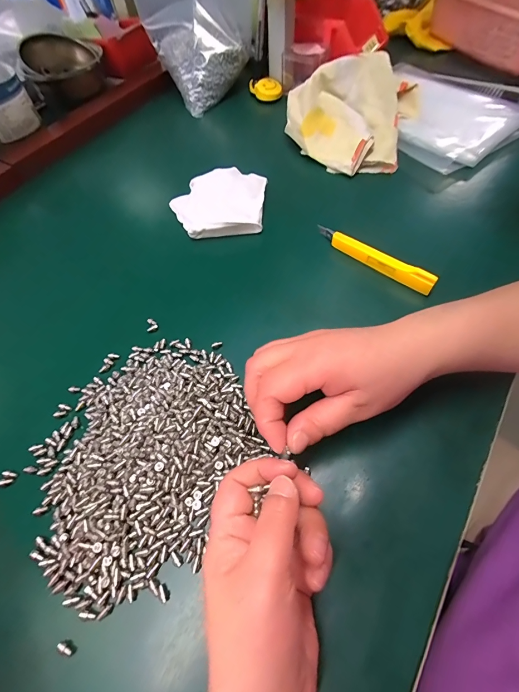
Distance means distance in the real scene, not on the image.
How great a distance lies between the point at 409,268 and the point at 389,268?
0.019 metres

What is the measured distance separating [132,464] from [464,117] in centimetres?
57.7

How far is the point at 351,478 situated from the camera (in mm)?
237

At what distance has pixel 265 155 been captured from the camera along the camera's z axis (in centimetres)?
51.0

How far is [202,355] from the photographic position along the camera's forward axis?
0.297 metres

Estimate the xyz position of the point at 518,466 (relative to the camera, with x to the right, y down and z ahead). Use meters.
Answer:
(0.350, 0.163, 0.443)

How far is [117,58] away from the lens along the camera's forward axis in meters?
0.542

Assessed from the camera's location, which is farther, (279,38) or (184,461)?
(279,38)

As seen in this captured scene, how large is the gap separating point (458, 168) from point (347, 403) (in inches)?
15.12

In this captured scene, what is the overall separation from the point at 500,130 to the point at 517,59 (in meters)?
0.251

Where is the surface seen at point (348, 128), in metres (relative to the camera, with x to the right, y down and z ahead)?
(0.115, -0.280, 0.422)

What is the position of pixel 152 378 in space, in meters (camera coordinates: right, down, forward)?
(-0.093, 0.028, 0.284)

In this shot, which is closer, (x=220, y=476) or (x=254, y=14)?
(x=220, y=476)

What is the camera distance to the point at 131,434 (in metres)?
0.252

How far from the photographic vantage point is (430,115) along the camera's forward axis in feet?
1.495

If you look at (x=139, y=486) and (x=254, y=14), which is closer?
(x=139, y=486)

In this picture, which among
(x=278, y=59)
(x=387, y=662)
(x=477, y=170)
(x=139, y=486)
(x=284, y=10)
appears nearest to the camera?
(x=387, y=662)

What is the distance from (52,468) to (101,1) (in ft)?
2.692

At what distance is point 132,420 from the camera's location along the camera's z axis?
25.9 cm

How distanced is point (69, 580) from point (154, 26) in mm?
711

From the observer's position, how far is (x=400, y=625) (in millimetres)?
192

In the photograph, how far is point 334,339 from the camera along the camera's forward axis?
209mm

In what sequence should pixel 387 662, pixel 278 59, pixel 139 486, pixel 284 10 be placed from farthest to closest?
1. pixel 278 59
2. pixel 284 10
3. pixel 139 486
4. pixel 387 662
